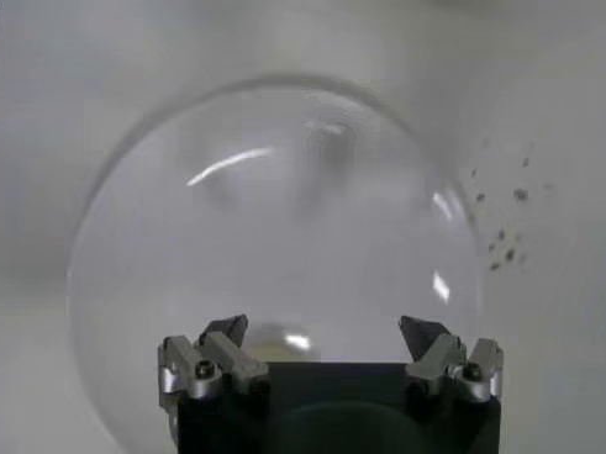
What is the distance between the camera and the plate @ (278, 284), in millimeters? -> Roughly 332 millimeters.
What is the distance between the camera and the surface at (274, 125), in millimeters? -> Roughly 317 millimeters.
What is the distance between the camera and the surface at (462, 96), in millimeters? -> Roughly 360 millimeters.
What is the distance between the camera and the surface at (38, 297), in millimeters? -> Roughly 302 millimeters.
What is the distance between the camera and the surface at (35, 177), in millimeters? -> Roughly 302 millimeters.
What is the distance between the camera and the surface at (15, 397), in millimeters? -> Roughly 299 millimeters.
